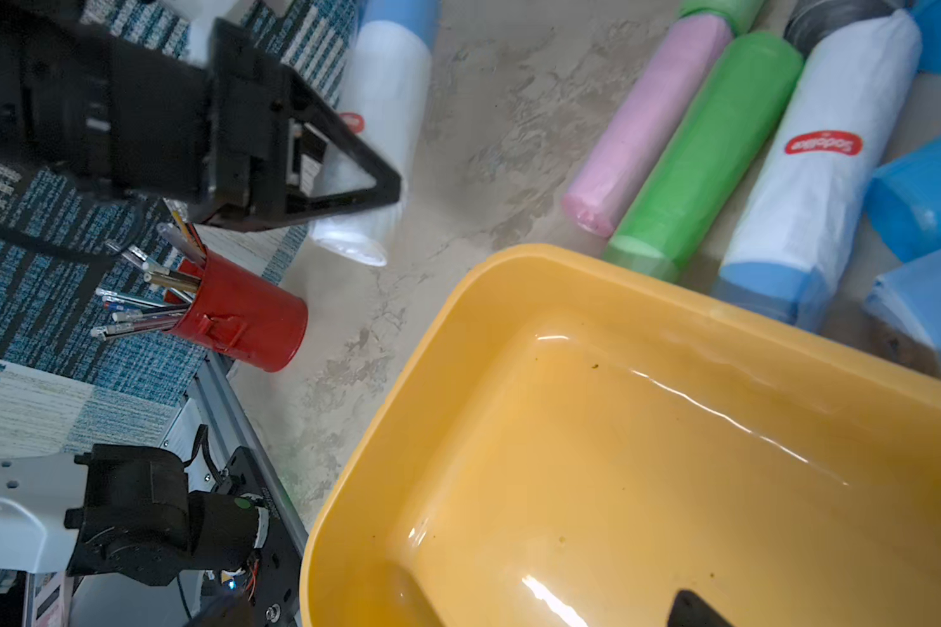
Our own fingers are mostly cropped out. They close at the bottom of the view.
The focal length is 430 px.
Relative to the end effector, the white roll at (387,78) falls on the left.
Relative to the jaws, the side-to-side position of the green roll at (739,107) is 149 millimetres right.
To be aimed dead at the white roll at (387,78), I should move in my camera view up.
The arm's lateral step to align the jaws with the dark grey roll at (802,36) is 185 millimetres right.
In the gripper's forward direction, the gap from the tips to the dark grey roll at (802,36) measures 223 millimetres.
